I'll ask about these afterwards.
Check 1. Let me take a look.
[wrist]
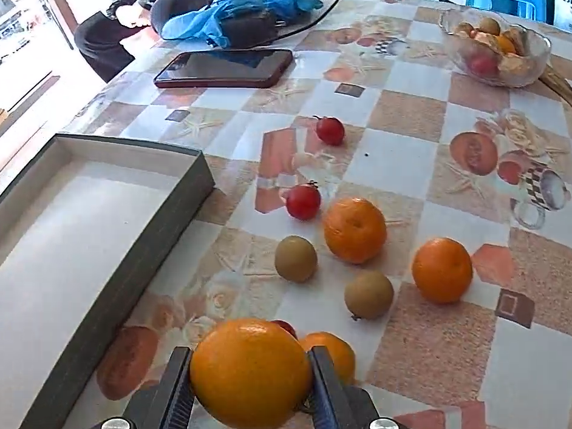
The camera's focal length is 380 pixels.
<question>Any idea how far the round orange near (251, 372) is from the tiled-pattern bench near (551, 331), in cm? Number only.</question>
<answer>18.8</answer>
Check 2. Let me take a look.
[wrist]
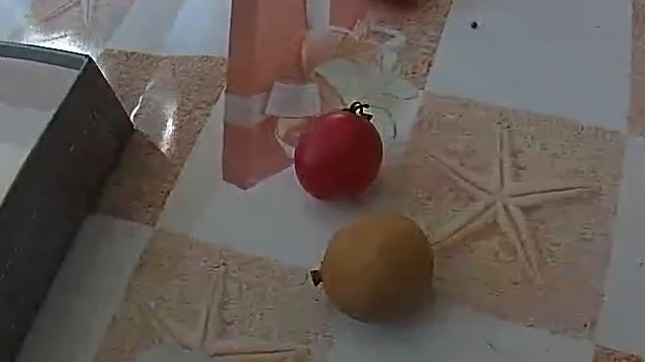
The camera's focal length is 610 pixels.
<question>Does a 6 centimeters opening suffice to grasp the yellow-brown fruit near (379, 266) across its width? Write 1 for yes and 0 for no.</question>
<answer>1</answer>
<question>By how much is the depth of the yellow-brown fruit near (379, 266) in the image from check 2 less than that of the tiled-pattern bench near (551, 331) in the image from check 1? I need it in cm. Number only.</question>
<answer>2.9</answer>
